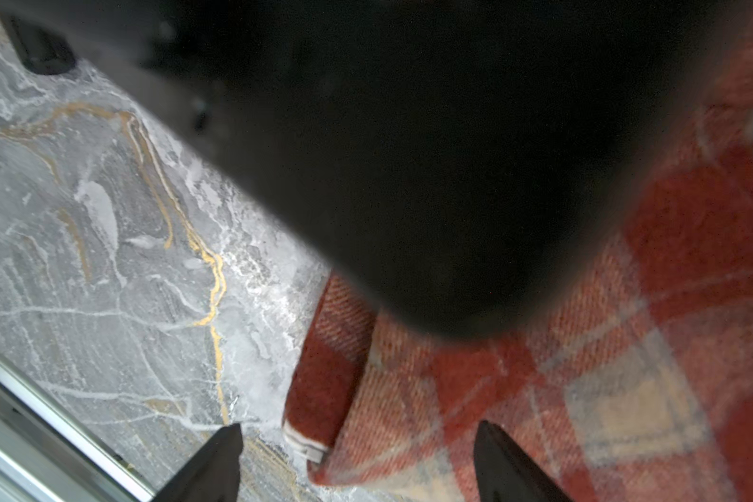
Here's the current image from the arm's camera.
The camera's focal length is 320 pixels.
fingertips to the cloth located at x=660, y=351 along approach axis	2.4 cm
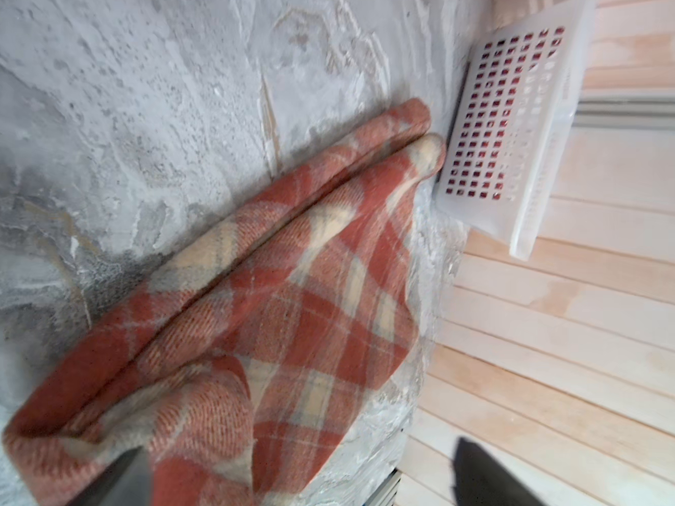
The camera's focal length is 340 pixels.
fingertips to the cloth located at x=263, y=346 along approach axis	10.5 cm
